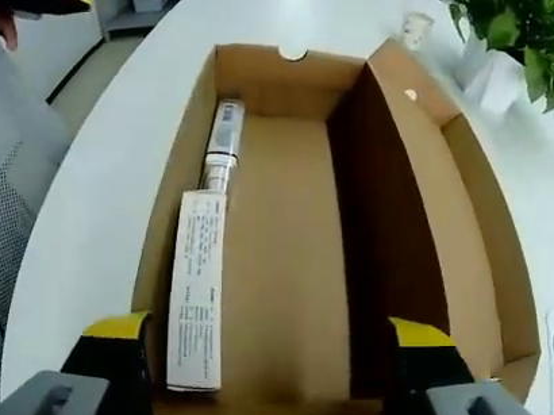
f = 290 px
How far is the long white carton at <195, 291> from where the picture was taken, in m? ~0.142 meters
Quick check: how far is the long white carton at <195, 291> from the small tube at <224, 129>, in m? ~0.161 meters
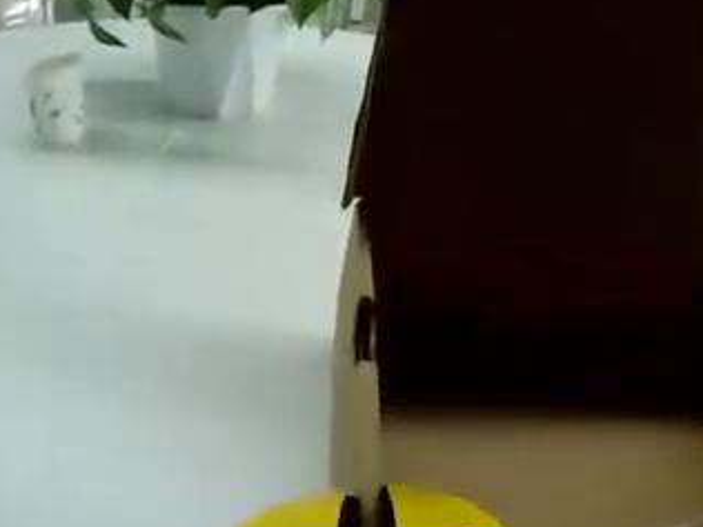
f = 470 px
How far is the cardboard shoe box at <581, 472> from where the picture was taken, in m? ~0.208 meters
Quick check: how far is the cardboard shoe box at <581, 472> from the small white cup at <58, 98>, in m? ~0.516 meters
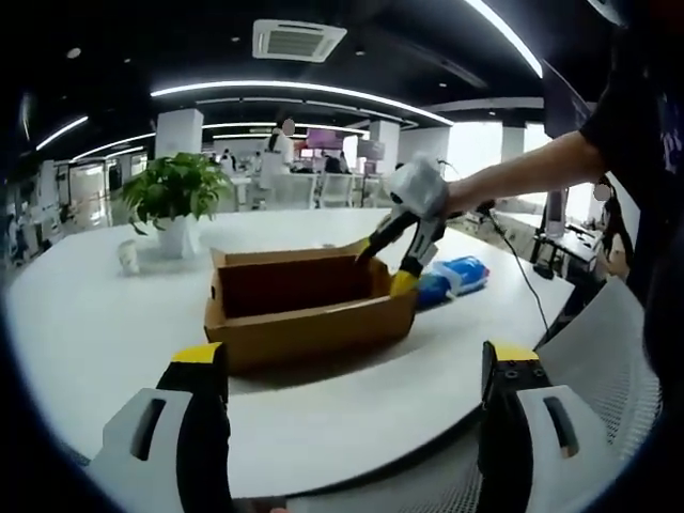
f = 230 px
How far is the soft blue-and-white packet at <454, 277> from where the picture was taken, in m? ~0.478 meters
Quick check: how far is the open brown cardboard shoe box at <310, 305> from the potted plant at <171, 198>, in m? ~0.458 meters
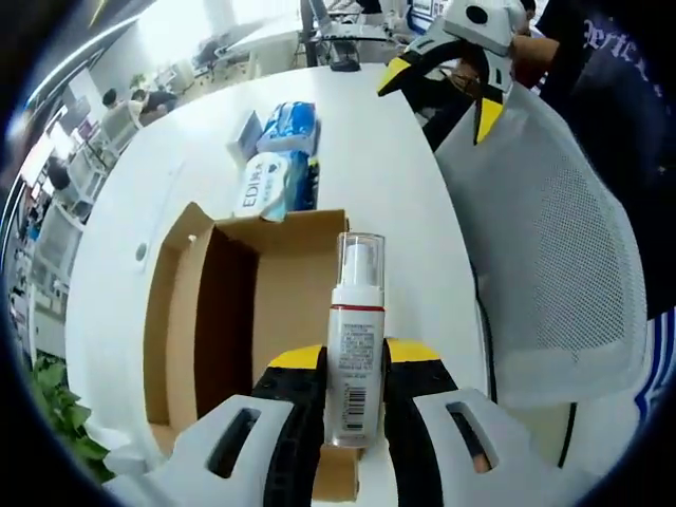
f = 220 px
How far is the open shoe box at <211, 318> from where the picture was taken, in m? ~0.198 meters
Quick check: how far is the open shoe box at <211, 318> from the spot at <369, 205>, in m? ~0.260 meters
